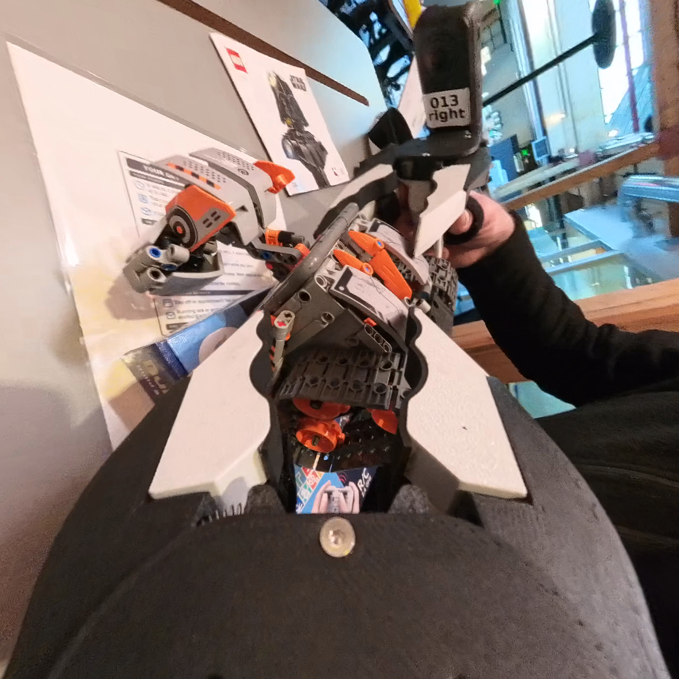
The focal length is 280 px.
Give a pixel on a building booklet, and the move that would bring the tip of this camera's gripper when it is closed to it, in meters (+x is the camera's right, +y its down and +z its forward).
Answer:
[286,110], offset (-0.074, -0.306, 0.248)

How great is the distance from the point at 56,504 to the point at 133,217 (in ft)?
0.62

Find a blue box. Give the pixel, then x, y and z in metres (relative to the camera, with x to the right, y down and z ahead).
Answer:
(184, 345), at (-0.093, 0.004, 0.171)

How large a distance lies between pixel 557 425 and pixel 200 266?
0.37 meters

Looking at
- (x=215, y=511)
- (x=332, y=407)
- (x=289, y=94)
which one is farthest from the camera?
(x=289, y=94)

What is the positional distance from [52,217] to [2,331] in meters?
0.08

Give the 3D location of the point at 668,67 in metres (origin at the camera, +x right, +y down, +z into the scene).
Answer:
(3.759, -3.105, 3.254)

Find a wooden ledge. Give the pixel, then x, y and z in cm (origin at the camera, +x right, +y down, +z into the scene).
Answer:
(624, 312), at (72.8, -6.9, 72.8)

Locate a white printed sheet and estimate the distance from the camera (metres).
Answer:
[73,165], 0.190 metres

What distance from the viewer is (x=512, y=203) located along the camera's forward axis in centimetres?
447.1

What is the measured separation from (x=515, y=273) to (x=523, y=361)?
0.500 ft

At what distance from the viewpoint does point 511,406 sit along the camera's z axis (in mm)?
79

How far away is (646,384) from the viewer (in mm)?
337

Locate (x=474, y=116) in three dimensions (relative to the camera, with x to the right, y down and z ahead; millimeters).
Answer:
(113, -188, 240)

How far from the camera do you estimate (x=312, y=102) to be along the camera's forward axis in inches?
18.24

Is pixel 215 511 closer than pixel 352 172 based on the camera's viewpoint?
Yes

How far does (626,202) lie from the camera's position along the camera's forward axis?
434.2cm

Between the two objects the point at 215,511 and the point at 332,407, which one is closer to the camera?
the point at 215,511

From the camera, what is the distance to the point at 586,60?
4.33m

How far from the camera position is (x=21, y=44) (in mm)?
181

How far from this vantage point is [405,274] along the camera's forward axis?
7.14 inches
